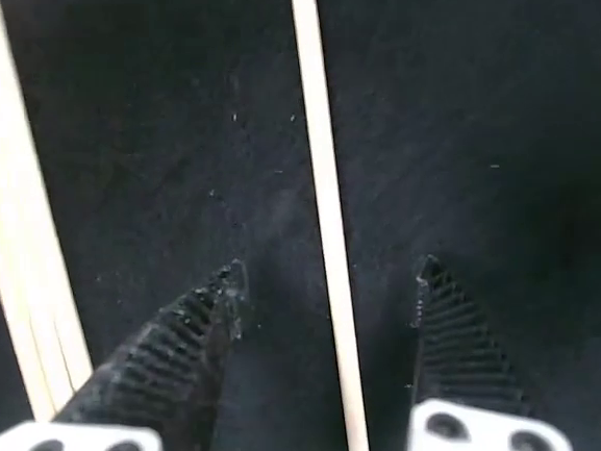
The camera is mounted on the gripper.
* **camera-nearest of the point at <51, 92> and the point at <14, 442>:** point at <14, 442>
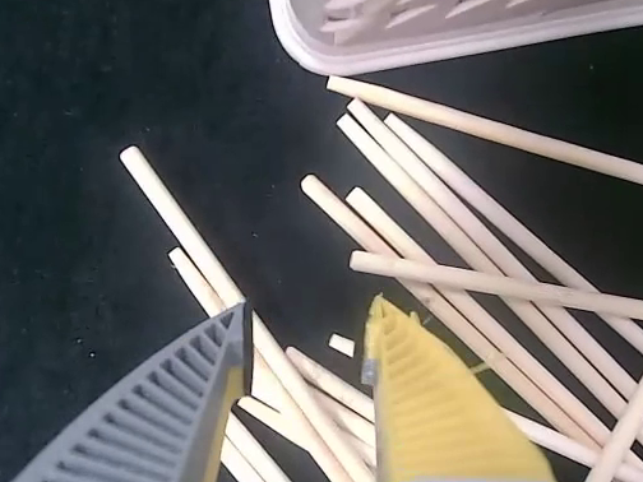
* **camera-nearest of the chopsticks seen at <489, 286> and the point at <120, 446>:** point at <120, 446>
